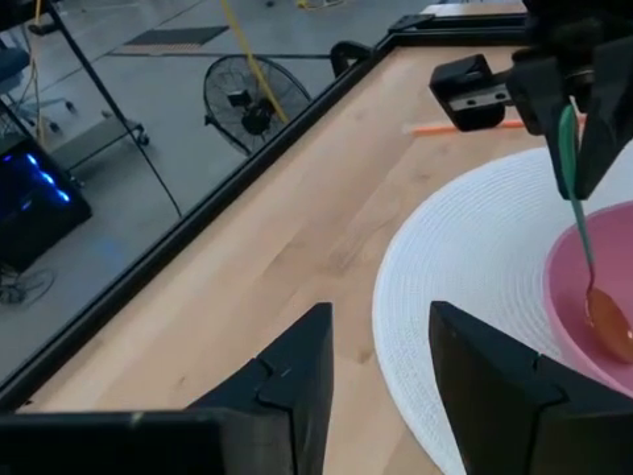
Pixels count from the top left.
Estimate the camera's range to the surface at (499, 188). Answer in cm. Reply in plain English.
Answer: Maybe 40.3 cm.
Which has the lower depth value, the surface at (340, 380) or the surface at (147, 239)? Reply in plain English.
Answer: Should be the surface at (340, 380).
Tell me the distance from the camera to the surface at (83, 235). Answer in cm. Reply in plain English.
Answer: 227.7 cm from the camera.
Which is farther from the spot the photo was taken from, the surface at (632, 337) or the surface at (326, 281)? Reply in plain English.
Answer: That's the surface at (326, 281).
